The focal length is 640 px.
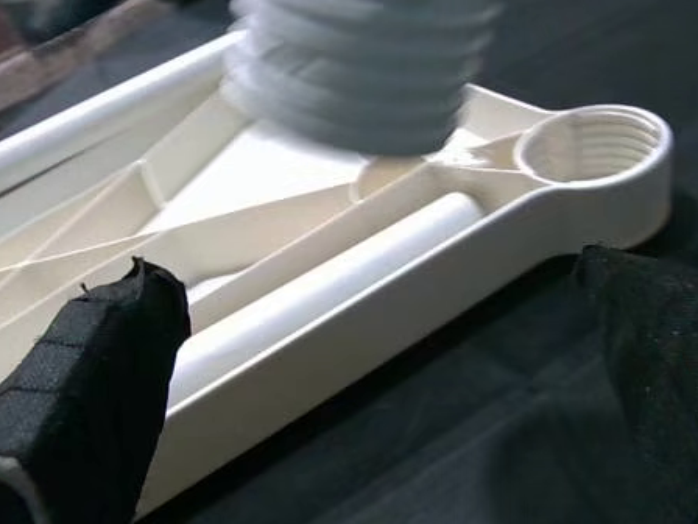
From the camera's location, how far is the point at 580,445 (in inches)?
7.45

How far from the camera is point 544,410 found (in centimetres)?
20.1

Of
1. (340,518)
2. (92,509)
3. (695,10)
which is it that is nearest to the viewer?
(92,509)

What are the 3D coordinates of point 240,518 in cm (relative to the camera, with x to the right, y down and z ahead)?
(-3.5, 8.3, 21.1)

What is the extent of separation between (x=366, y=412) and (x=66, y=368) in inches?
6.43

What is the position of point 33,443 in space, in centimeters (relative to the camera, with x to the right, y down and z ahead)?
(-3.1, 1.8, 6.2)

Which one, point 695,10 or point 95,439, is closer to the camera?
point 95,439

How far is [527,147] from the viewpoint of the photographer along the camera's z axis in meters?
0.238

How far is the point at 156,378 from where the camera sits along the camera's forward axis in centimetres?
9.0

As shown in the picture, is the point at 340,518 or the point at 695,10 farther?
the point at 695,10

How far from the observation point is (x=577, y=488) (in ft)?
0.591

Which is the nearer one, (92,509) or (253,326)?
(92,509)

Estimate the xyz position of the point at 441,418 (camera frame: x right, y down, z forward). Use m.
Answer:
(0.031, 0.051, 0.212)

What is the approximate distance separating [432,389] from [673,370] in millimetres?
146

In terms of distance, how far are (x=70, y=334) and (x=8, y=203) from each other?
1.313 feet

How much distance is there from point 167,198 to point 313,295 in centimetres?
19.6

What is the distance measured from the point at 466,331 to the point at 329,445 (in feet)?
0.209

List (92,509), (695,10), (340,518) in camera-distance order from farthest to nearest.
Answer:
(695,10), (340,518), (92,509)

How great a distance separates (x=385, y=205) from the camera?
9.88 inches

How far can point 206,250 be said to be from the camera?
0.979 feet

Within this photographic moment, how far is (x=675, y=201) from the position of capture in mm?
246

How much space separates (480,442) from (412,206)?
96 mm

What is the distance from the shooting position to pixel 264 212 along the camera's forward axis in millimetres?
280
